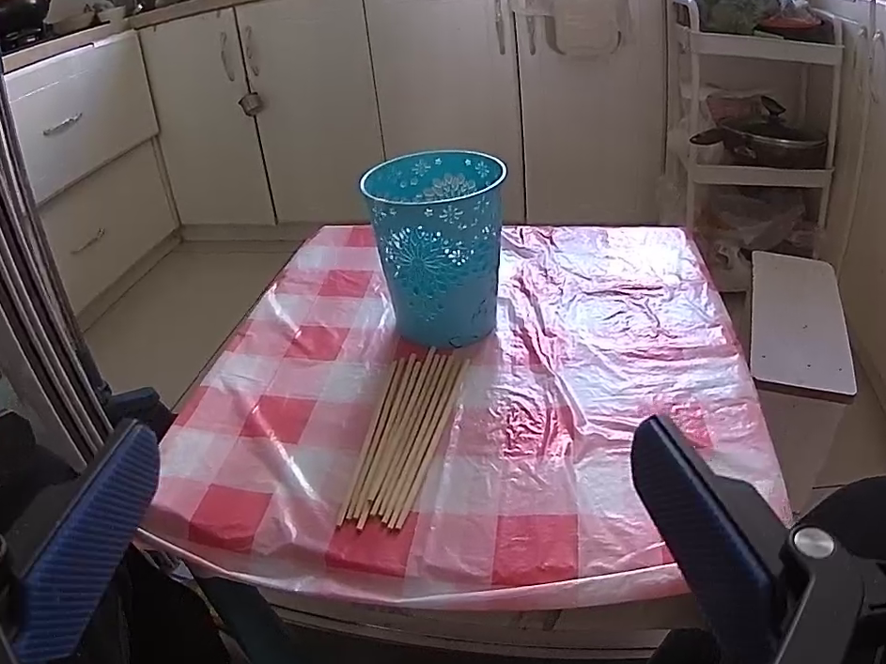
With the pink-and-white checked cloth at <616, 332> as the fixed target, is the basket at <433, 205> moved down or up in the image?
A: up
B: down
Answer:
B
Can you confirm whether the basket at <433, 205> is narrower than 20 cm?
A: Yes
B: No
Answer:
A
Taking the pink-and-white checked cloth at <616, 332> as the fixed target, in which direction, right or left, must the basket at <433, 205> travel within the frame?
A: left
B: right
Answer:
B
